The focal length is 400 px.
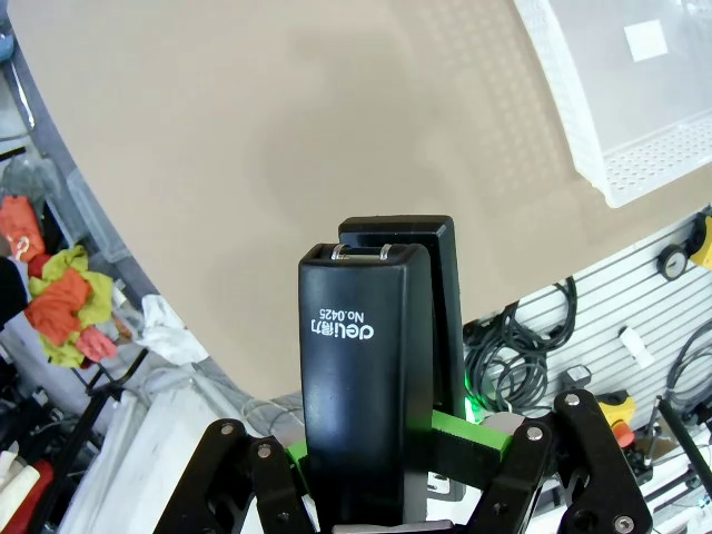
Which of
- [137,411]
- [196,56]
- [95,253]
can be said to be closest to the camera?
[196,56]

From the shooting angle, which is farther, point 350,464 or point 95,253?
point 95,253

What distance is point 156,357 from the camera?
5.110 feet

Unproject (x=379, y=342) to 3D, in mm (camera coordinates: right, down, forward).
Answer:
(5, 15, 87)

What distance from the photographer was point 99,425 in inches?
63.73

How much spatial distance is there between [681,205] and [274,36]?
0.451 meters

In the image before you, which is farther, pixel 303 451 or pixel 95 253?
pixel 95 253

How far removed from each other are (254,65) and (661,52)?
38.9cm

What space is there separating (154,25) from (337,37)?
0.550 ft

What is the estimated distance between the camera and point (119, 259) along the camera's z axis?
1389 mm

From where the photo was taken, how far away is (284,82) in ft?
1.012

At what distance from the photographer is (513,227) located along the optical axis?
14.33 inches

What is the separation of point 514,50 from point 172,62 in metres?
0.296

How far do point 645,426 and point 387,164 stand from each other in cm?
84.9

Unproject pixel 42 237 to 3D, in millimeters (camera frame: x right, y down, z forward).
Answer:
(-1176, -135, 1185)

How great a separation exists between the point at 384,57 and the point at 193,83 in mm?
166

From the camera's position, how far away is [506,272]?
1.265 ft

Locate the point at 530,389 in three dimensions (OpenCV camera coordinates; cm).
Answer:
(27.9, 18.8, 59.4)

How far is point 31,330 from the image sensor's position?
157.9 cm

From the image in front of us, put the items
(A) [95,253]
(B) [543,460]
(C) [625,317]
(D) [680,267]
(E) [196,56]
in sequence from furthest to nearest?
1. (A) [95,253]
2. (C) [625,317]
3. (D) [680,267]
4. (E) [196,56]
5. (B) [543,460]

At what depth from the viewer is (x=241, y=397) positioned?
1.641m

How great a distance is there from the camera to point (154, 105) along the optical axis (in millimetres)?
314

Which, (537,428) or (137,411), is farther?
(137,411)
